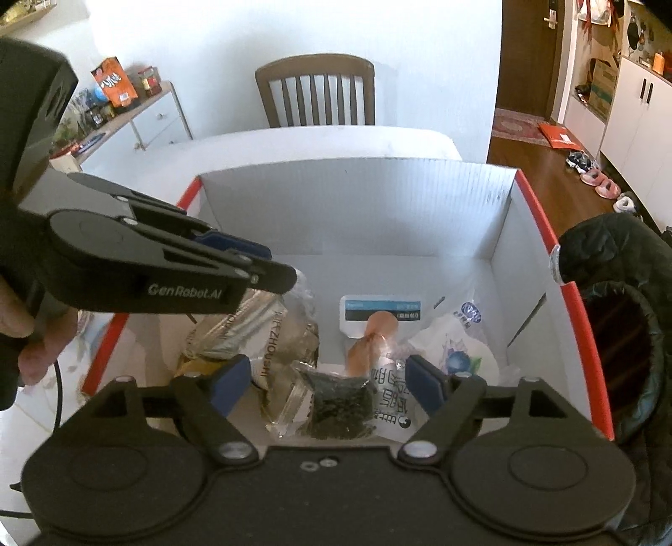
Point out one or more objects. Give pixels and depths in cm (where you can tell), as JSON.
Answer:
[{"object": "sausage pack", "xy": [374, 328], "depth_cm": 24.5}, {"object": "blueberry pouch", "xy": [458, 357], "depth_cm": 18.5}, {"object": "wooden chair", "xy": [315, 93], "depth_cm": 102.6}, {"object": "black jacket", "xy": [622, 294]}, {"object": "silver-brown bag", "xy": [256, 332], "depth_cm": 20.6}, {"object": "dark green snack packet", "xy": [340, 403], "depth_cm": 19.3}]

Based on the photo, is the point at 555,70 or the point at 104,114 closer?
the point at 104,114

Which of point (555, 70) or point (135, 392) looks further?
point (555, 70)

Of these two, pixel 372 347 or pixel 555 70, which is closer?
pixel 372 347

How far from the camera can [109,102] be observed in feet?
2.911

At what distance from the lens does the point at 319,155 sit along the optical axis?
1.489 feet

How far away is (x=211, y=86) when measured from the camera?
1.039 meters

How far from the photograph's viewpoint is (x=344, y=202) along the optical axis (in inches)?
10.51

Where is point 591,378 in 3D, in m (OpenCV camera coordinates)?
(0.131, 0.045, 0.110)

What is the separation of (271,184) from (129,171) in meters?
0.524

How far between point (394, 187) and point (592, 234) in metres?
0.367

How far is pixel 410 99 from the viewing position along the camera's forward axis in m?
0.997

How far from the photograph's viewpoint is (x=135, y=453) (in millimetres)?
48

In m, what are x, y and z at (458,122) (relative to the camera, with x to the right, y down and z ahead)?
(0.505, -0.644, 1.032)

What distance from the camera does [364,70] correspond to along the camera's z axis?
0.837 meters

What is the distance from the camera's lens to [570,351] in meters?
0.131

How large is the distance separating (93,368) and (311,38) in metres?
1.172

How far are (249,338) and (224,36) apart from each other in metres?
1.226
